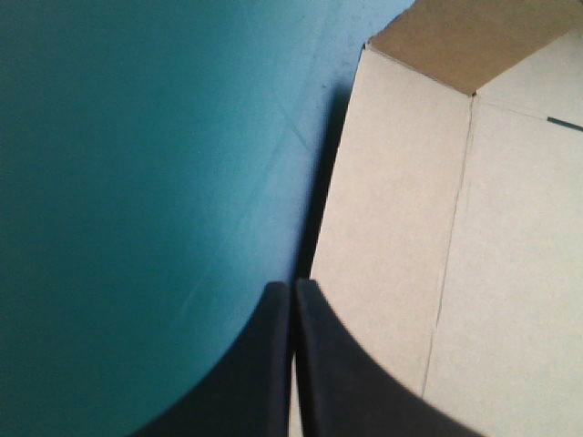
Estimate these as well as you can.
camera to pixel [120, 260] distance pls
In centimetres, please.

Close to 27.0 cm.

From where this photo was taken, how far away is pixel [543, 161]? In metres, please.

Close to 0.332 m.

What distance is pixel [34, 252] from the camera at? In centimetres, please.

The depth is 26.3 cm.

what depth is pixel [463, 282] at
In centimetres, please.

Close to 31.3 cm.

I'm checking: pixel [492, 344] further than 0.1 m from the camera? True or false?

True

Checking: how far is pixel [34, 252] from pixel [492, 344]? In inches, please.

It's about 11.8 in.

